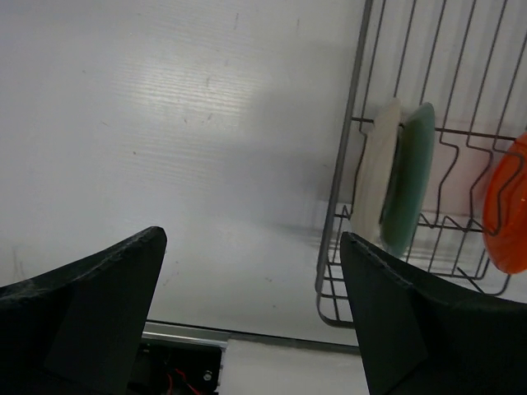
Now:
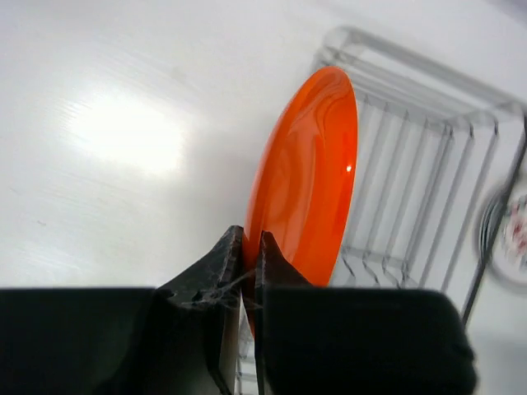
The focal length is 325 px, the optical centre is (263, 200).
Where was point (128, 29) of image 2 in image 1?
out of view
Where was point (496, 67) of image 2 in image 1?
out of view
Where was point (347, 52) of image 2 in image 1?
out of view
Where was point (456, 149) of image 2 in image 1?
out of view
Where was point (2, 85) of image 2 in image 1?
[70, 14]
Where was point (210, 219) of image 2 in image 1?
[300, 120]
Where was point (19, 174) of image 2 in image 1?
[106, 106]
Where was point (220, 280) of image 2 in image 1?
on the gripper
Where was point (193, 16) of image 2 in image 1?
out of view
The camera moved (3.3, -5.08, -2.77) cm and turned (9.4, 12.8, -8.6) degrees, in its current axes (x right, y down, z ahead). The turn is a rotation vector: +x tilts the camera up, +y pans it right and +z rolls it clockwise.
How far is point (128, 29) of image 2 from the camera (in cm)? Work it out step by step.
Match in image 1: out of view, so can't triangulate
Depth by eye ~ 35.4 cm
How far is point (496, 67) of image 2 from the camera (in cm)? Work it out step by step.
Match in image 1: out of view, so can't triangulate
Depth by eye ~ 45.4 cm
